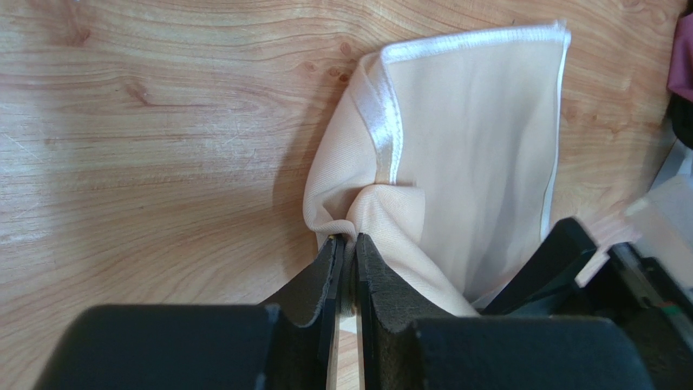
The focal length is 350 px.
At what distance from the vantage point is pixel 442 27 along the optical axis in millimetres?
173

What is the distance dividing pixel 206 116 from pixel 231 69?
18 mm

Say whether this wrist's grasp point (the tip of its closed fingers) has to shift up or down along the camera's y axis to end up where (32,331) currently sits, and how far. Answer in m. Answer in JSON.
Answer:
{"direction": "down", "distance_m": 0.021}

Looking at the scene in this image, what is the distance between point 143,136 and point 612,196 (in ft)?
1.517

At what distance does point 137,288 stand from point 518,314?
198mm

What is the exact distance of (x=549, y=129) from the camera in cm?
26.2

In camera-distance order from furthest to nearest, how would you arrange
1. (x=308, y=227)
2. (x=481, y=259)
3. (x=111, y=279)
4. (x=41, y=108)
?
(x=481, y=259) > (x=308, y=227) > (x=111, y=279) > (x=41, y=108)

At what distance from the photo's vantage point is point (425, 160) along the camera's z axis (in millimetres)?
188

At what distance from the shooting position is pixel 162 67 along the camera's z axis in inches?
4.21

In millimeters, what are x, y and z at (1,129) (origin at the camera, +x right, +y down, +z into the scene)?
(-90, -18, 90)

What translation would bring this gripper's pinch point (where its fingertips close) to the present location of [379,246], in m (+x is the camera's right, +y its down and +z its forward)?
(0.014, 0.004, 0.017)

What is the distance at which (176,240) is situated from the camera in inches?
4.82

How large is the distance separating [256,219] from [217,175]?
24mm

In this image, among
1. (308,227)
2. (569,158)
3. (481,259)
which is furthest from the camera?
(569,158)

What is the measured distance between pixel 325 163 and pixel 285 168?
0.057ft

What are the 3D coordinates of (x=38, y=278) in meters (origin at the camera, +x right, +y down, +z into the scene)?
(-0.092, 0.023, 0.102)

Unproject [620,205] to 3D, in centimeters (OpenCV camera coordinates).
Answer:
(32.6, 0.8, 42.2)

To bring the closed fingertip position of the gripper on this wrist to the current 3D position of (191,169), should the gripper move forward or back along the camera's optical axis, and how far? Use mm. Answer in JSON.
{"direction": "back", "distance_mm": 30}

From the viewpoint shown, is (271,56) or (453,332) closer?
(453,332)

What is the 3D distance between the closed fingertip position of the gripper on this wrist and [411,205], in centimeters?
5.1

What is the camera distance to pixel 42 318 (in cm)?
10.5

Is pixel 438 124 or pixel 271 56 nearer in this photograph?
pixel 271 56

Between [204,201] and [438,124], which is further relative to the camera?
[438,124]

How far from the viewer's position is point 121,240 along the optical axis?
0.368ft

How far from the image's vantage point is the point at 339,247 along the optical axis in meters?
0.125

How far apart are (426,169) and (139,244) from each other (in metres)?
0.138

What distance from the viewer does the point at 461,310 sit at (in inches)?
8.47
